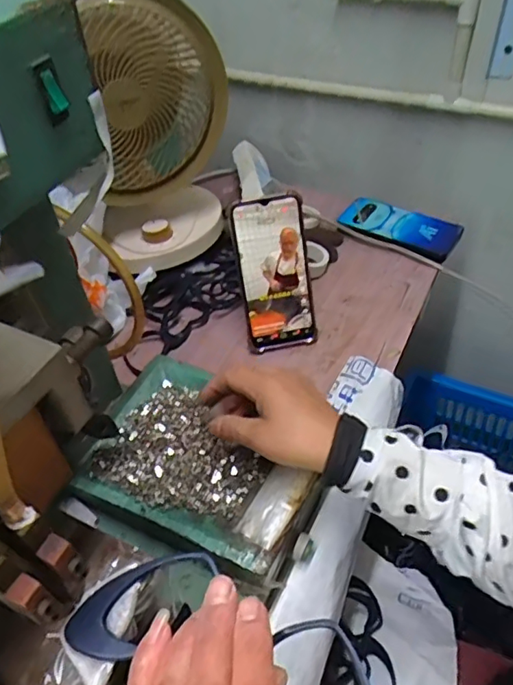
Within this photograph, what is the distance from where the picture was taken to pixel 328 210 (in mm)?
907

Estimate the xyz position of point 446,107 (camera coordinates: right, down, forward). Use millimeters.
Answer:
(299, -371, 863)

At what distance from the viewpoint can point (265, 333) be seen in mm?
618

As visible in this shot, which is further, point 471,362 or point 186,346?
point 471,362

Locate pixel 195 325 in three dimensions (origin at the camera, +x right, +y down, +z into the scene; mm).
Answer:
(-74, -20, 665)

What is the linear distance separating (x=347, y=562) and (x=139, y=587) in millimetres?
245

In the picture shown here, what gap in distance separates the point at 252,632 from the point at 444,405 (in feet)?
2.91

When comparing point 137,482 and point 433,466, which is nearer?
point 433,466

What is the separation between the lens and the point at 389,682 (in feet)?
1.68

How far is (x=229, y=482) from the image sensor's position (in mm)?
450

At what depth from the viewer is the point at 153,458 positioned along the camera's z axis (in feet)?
1.49

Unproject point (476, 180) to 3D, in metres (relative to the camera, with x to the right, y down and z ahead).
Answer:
(0.377, -0.276, 0.935)

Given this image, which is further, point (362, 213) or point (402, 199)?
point (402, 199)

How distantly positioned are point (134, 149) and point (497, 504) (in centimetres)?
50.6

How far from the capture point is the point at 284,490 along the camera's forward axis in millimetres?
432

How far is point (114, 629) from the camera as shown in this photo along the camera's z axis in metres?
0.26

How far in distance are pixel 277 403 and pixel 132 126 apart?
14.60 inches

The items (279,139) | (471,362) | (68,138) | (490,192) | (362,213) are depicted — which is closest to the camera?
(68,138)

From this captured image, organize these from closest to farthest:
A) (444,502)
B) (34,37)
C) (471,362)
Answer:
(34,37) → (444,502) → (471,362)

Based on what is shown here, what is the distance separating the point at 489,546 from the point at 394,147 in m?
0.79

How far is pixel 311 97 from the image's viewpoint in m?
0.96

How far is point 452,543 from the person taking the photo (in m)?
0.38

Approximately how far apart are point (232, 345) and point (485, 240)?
25.67 inches
